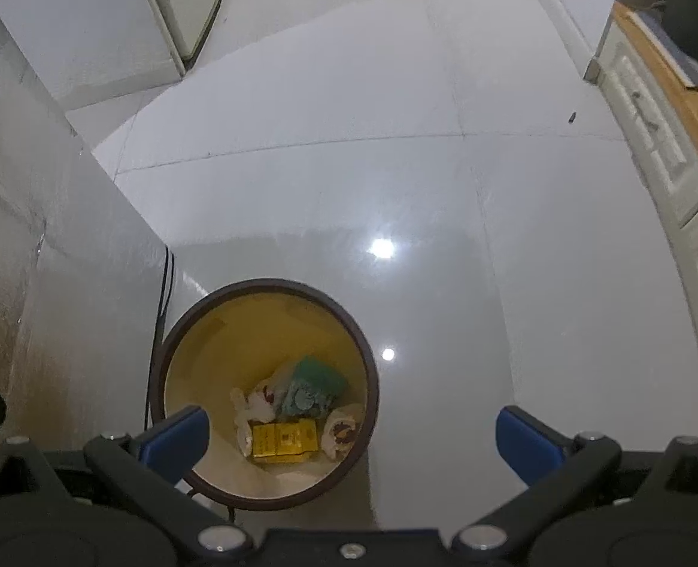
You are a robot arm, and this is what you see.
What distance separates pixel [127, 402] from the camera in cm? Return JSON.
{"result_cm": 61.0}

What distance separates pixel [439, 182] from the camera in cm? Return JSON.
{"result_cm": 83.9}

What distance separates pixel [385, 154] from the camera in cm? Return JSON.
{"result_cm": 87.7}

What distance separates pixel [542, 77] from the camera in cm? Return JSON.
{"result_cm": 95.5}

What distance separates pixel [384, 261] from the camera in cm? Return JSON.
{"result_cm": 77.8}

